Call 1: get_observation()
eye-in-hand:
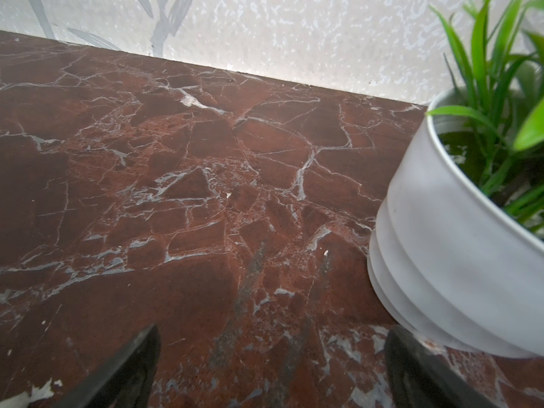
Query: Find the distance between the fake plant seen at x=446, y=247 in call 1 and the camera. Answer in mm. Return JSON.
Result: {"result_mm": 98}
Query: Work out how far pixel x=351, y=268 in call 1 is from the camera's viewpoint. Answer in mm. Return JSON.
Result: {"result_mm": 188}
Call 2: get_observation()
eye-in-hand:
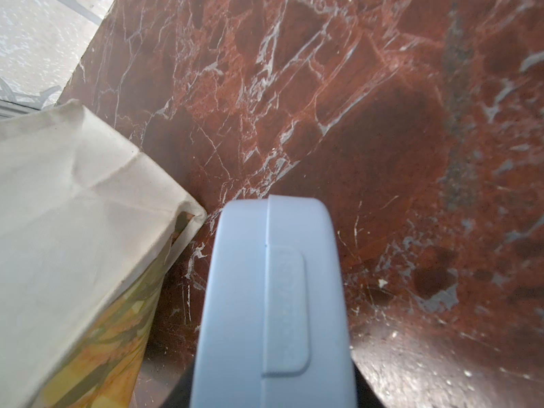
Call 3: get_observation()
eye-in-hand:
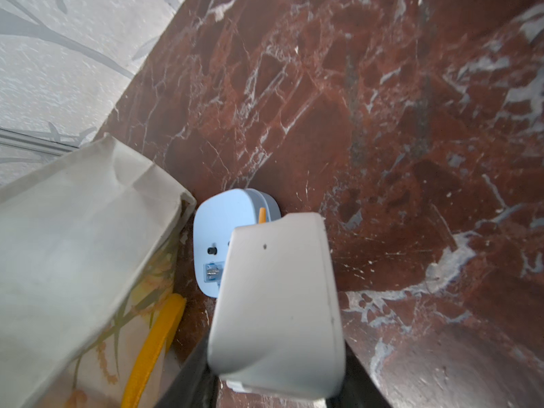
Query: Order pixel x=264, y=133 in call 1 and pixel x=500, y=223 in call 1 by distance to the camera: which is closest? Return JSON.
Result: {"result": "pixel x=500, y=223 in call 1"}
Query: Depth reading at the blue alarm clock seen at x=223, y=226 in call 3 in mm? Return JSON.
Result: {"result_mm": 207}
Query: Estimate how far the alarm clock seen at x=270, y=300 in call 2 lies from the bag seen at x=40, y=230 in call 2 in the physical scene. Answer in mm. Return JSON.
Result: {"result_mm": 146}
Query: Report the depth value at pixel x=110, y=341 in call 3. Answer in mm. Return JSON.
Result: {"result_mm": 192}
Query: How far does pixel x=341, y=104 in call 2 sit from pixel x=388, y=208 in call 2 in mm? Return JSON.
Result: {"result_mm": 64}
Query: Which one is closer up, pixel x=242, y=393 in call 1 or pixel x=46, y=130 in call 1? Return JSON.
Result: {"result": "pixel x=242, y=393 in call 1"}
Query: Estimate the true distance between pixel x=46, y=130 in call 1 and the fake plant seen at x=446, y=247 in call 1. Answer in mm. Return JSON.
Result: {"result_mm": 368}
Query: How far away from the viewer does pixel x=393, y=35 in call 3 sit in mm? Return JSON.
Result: {"result_mm": 171}
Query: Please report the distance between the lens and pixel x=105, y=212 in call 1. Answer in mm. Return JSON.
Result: {"result_mm": 197}
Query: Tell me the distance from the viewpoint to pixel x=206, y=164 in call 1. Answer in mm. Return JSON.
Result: {"result_mm": 242}
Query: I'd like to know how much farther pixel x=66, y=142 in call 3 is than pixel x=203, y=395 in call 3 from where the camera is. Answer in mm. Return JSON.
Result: {"result_mm": 640}
